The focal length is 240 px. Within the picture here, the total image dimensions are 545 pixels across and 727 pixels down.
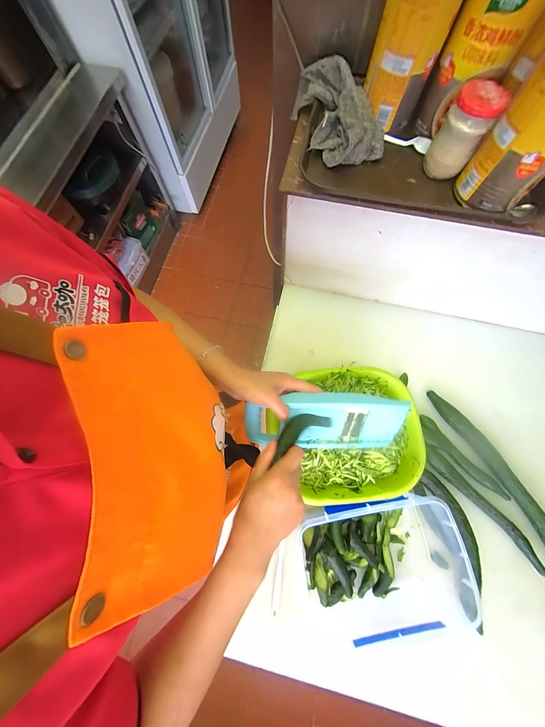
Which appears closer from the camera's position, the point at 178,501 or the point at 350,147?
the point at 178,501

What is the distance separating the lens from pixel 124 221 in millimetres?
1264

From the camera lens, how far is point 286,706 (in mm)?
1027

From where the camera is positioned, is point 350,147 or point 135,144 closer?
point 350,147

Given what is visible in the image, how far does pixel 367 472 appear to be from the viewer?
0.479 m

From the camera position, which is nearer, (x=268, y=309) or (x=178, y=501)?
(x=178, y=501)

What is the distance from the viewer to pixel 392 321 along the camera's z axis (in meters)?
0.663

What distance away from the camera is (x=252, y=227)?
5.258 feet

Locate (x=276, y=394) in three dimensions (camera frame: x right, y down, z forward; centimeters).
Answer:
(0.5, 4.5, 35.0)

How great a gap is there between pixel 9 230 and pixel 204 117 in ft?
6.221

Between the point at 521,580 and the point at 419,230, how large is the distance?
0.760 meters

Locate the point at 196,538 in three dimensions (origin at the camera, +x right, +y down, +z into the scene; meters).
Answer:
(-0.071, 0.163, 0.222)

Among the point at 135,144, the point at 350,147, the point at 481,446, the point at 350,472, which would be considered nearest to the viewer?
the point at 350,147

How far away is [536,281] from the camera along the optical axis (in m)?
0.498

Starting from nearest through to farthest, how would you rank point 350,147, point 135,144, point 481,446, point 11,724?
point 11,724 < point 350,147 < point 481,446 < point 135,144

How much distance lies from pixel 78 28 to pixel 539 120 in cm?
151.4

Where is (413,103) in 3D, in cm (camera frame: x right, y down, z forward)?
(23.8, -43.7, 40.0)

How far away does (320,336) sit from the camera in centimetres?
67.1

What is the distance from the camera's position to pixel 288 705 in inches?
40.59

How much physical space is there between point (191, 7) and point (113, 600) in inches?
84.54

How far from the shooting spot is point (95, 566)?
0.154 m

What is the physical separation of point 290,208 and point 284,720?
1.894m
